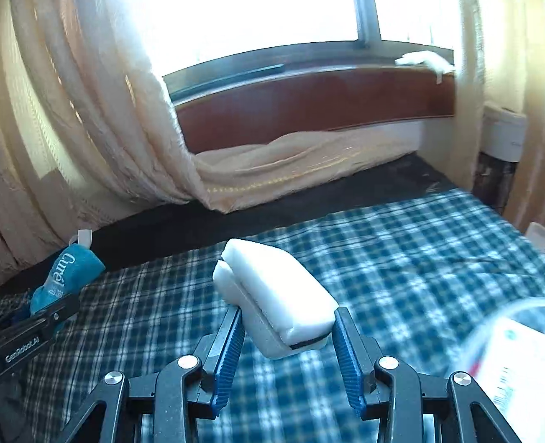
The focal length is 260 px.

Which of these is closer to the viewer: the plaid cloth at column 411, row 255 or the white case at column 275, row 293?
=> The white case.
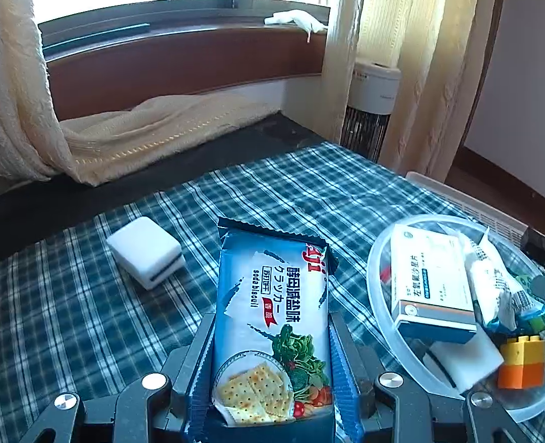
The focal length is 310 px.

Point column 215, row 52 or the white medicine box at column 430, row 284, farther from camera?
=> Point column 215, row 52.
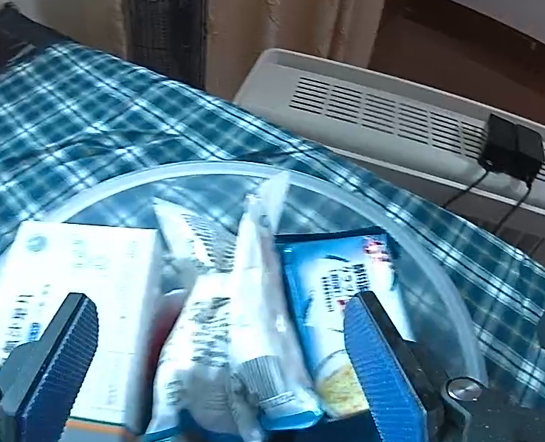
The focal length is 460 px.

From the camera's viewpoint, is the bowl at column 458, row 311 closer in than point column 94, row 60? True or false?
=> True.
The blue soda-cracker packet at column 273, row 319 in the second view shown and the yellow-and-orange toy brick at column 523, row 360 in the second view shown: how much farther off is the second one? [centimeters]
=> 5.7 cm.
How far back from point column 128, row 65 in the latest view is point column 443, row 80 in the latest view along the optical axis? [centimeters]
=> 148.7 cm.
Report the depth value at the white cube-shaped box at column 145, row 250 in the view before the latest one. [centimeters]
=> 24.2 cm.
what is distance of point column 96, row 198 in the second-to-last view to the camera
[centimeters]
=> 33.5 cm.
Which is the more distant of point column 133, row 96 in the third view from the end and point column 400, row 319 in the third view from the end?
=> Point column 133, row 96 in the third view from the end.
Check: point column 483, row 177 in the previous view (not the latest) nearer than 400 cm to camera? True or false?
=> True.
